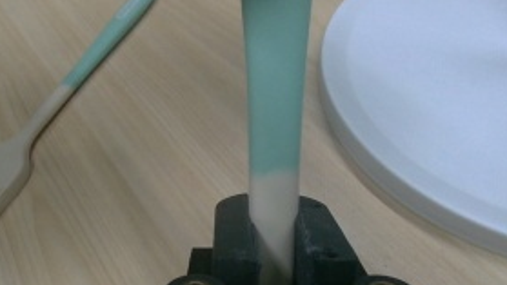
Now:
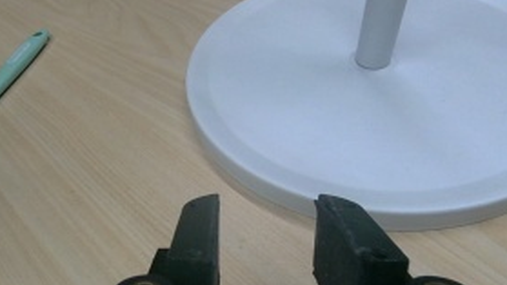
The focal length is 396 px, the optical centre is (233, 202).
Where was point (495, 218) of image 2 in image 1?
out of view
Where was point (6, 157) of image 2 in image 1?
[116, 124]
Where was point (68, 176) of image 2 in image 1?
[184, 155]
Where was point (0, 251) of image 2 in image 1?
[115, 230]
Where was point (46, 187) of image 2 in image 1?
[161, 165]
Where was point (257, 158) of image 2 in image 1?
[406, 166]
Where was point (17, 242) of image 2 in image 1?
[132, 222]
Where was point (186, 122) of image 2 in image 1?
[313, 109]
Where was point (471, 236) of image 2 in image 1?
out of view
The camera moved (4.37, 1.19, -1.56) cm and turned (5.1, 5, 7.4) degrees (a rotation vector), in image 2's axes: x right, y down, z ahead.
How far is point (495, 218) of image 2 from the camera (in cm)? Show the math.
Match in image 1: out of view, so can't triangulate
Depth by eye ≈ 16.3 cm
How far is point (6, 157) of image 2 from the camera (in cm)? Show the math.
Match in image 1: (116, 124)
Lens distortion: small
With the camera's turn undone = (116, 124) rotated by (-5.1, -5, -7.4) degrees = (72, 176)
Parallax in x = 72 - 6 = 66 px
Pixels from centre = 72 - 233 = -161 px
Depth = (focal length · move right - pixels from centre · move ahead) / parallax = (396 · 4.37 - (-161) · (-1.56)) / 66 = (1730.52 - 251.16) / 66 = 1479.36 / 66 = 22.4 cm
